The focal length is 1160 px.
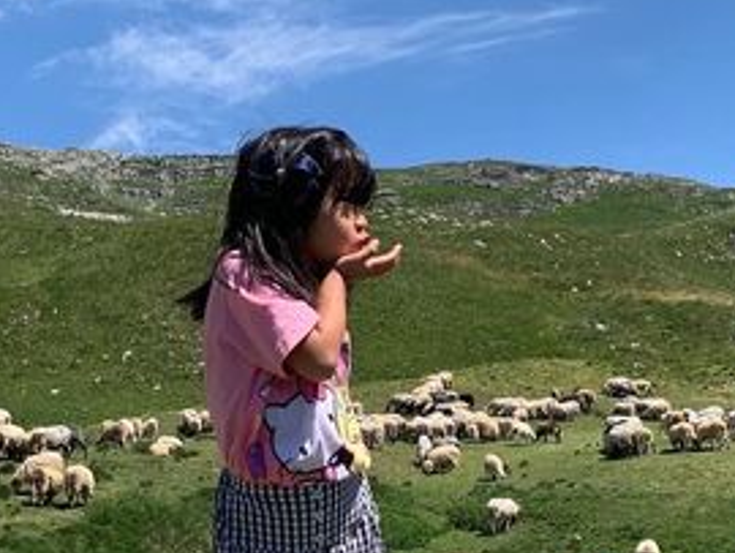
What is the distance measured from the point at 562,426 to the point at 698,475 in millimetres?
17069

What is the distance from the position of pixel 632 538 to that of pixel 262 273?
111ft

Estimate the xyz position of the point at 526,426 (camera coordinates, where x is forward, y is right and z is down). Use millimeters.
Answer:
(57574, 7619, 7309)

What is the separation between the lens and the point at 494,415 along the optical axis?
63254mm

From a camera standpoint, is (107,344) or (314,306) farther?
(107,344)

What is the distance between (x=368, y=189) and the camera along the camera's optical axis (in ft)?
19.5

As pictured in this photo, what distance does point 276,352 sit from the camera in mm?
5412

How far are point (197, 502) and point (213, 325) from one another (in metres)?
34.5

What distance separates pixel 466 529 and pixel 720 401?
96.0 feet

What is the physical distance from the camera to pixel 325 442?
563 centimetres

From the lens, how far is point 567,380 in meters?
72.6

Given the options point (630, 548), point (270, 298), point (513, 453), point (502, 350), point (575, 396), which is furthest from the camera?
point (502, 350)

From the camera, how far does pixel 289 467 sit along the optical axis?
219 inches

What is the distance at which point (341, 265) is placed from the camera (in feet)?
19.0

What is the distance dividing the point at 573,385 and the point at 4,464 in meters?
37.3

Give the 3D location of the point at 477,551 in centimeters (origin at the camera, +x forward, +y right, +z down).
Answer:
(3798, 348, 888)

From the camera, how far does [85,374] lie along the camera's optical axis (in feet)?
233

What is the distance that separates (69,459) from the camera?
4757cm

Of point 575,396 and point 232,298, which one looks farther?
point 575,396

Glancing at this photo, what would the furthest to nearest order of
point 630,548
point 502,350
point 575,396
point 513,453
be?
point 502,350 > point 575,396 > point 513,453 > point 630,548

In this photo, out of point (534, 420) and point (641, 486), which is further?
point (534, 420)

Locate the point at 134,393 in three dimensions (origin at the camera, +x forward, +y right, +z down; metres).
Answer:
(68.60, -13.97, 7.05)

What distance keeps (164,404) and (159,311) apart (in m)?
12.6
